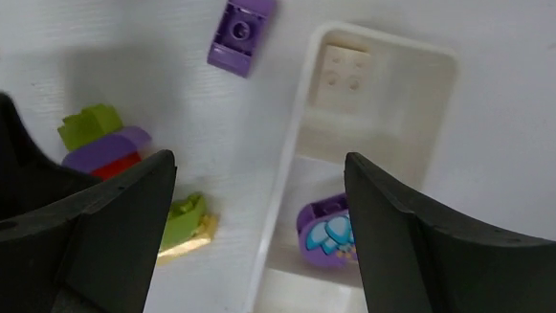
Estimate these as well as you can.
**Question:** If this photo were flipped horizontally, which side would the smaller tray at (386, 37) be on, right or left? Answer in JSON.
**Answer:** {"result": "left"}

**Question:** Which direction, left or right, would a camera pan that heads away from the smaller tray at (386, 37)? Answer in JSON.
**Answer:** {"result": "left"}

